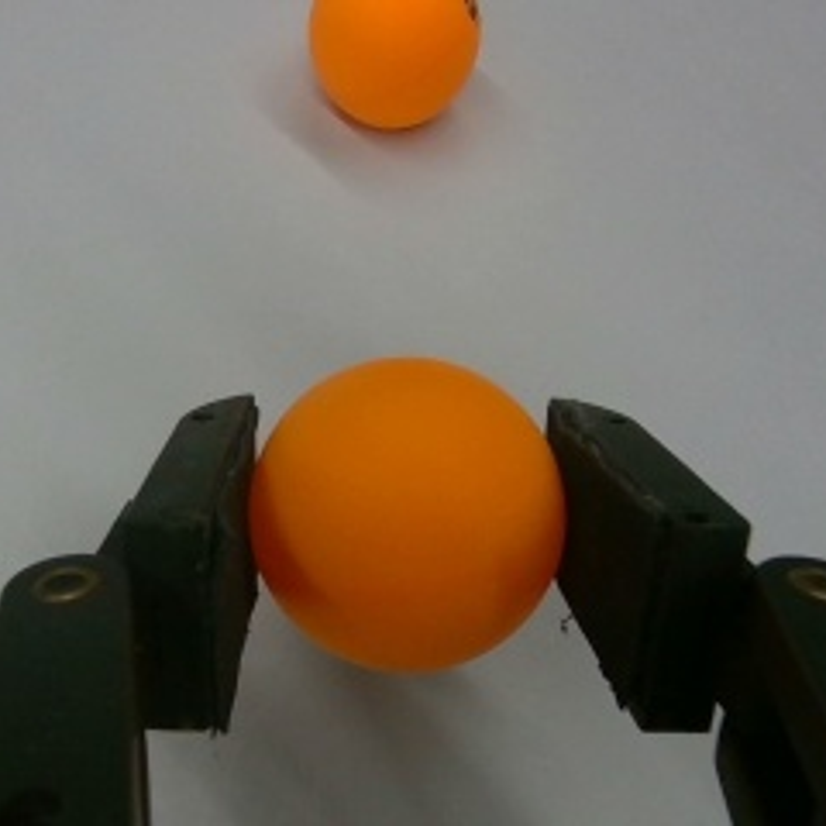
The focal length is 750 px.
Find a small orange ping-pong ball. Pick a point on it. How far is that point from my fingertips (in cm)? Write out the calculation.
Where the fingertips would meet: pixel (398, 456), depth ≈ 11.2 cm
Small orange ping-pong ball: pixel (407, 490), depth ≈ 7.7 cm
Ahead = object depth − fingertip depth = 7.7 − 11.2 = -3.5 cm
Right of the fingertips ≈ -0.2 cm
Down from the fingertips ≈ 0.2 cm
Straight-line distance = √(ahead² + right² + down²) = √((-3.5)² + (-0.2)² + 0.2²) = 3.5 cm
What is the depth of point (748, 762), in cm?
6.7
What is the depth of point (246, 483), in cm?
8.8
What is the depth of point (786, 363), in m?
0.168
